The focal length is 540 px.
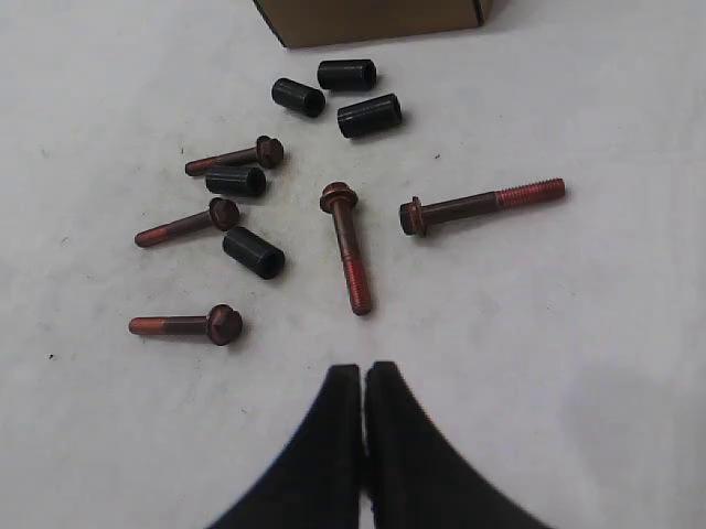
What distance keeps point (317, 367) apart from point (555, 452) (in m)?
0.11

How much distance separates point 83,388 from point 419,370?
0.20m

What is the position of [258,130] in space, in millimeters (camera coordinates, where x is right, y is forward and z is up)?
(-66, 360, 73)

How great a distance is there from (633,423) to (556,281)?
62 millimetres

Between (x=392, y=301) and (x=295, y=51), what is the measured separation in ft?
0.72

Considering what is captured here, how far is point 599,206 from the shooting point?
24.0cm

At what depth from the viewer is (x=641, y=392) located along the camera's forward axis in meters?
0.20

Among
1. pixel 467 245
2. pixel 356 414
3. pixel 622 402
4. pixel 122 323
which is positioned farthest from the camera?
pixel 122 323

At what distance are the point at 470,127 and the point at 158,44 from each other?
31.2cm

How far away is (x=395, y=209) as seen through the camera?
0.928 ft

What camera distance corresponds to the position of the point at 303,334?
0.27m

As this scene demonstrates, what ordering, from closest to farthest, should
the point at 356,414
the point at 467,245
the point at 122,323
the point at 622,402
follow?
1. the point at 356,414
2. the point at 622,402
3. the point at 467,245
4. the point at 122,323

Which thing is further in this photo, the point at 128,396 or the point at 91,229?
the point at 91,229

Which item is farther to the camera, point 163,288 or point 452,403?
point 163,288

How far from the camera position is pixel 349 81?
33.8 centimetres

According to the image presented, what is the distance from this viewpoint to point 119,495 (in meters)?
0.26

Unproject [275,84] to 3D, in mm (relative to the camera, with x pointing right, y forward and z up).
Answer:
(-54, 355, 103)

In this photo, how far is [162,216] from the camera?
35.3cm

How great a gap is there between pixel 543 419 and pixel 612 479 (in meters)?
0.03

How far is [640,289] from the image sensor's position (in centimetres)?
21.6

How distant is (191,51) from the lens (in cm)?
44.3

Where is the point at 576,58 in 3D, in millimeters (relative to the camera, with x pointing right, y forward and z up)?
(115, 286, 96)
